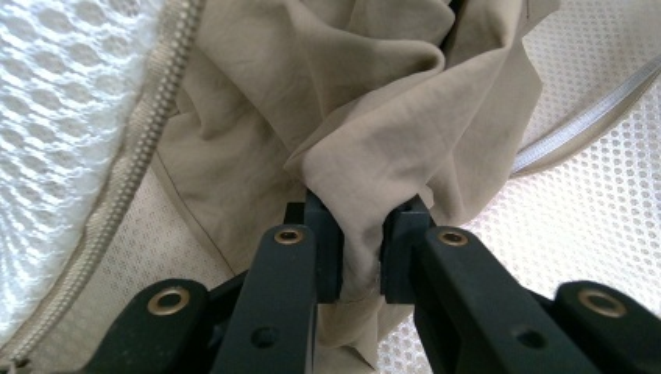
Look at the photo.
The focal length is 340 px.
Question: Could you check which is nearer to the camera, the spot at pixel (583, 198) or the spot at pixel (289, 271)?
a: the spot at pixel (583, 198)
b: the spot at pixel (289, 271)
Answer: b

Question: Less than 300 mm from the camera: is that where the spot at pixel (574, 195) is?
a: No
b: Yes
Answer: b

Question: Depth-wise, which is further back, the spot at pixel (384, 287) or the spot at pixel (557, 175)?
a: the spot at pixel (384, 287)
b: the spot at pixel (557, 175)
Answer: b

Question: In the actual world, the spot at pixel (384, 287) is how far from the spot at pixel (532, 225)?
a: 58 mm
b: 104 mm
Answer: b

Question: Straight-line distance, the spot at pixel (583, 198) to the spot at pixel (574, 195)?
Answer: 5 mm

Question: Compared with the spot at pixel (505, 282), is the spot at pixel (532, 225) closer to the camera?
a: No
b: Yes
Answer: a

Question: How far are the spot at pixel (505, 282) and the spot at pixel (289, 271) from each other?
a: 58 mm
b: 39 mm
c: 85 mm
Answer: b

